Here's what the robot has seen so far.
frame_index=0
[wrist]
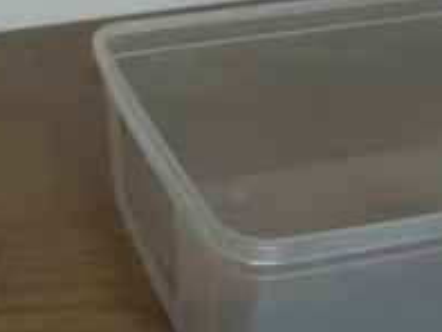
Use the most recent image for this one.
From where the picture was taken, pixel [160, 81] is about 37.5 cm away.
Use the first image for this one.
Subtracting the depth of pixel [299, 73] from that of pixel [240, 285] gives -15.2 cm.
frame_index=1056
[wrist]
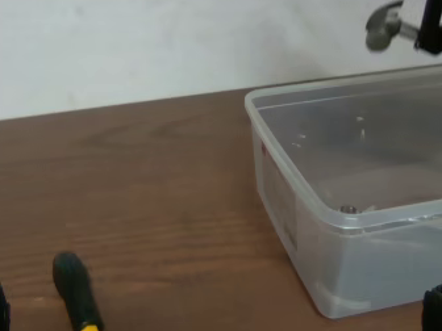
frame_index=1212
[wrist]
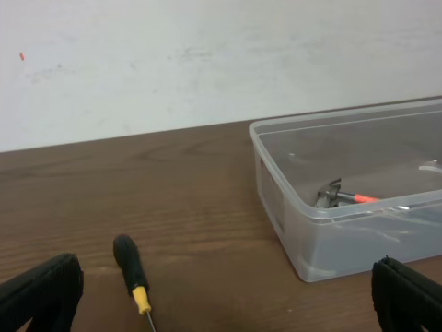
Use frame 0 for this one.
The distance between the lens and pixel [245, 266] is 24.6 cm.
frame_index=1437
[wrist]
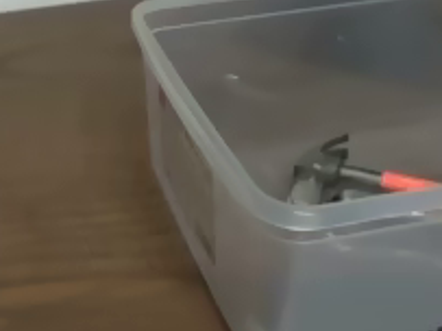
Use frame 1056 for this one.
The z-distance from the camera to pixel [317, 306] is 29.9 cm.
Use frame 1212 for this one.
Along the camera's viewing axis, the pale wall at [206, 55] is 53.8 cm out.
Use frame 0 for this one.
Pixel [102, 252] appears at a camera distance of 37.5 cm.
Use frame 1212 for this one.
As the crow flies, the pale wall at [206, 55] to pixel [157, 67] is 9.0 cm.
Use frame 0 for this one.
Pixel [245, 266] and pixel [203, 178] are 17.7 cm apart.
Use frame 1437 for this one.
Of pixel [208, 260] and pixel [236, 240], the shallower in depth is pixel [236, 240].
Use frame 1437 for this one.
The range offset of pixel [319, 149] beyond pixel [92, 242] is 6.7 cm.
